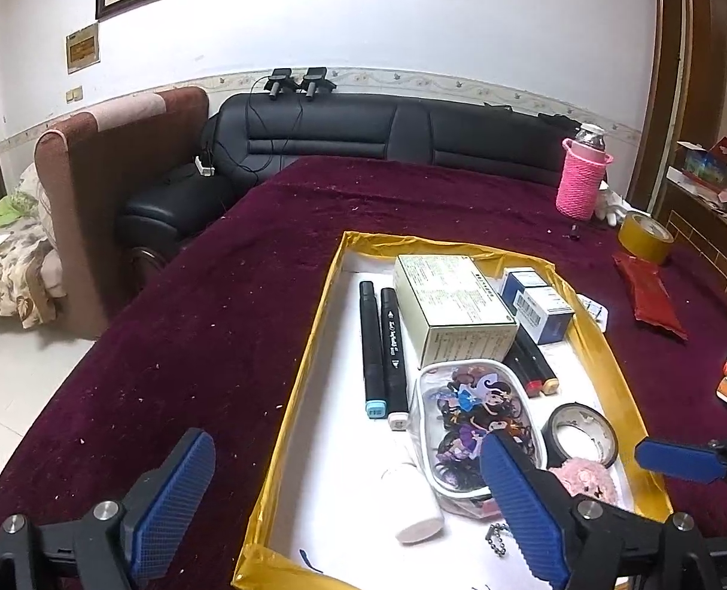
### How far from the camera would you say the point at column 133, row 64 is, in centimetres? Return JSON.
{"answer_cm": 151.8}

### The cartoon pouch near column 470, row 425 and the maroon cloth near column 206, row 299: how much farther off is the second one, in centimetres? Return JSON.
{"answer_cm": 13.5}

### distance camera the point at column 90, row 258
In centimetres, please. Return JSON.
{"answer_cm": 107.9}

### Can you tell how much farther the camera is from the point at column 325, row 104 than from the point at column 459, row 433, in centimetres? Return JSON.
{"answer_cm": 129.8}

